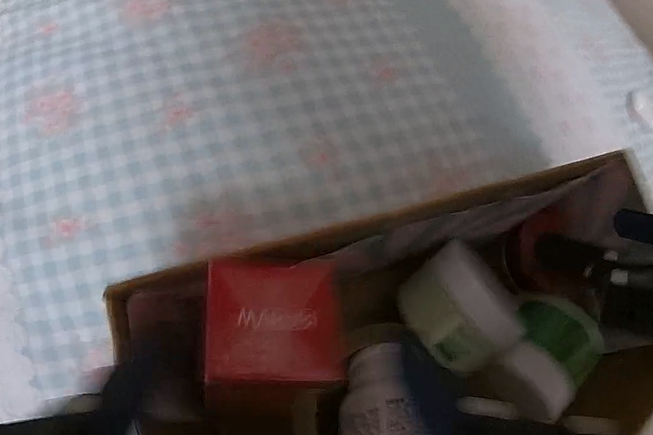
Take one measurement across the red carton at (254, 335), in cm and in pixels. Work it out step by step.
Actual span ~ 3.9 cm
Edges: (206, 335), (340, 336)
Span in pixels = sqrt((340 - 206)**2 + (336 - 335)**2) = 134 px
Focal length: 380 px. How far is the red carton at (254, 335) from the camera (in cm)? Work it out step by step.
Distance = focal length * actual span / span in pixels = 380 * 3.9 / 134 = 11.1 cm
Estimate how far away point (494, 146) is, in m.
0.25
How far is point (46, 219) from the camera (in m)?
0.20
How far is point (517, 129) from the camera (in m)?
0.26
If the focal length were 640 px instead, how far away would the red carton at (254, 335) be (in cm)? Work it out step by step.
Distance = focal length * actual span / span in pixels = 640 * 3.9 / 134 = 18.6 cm
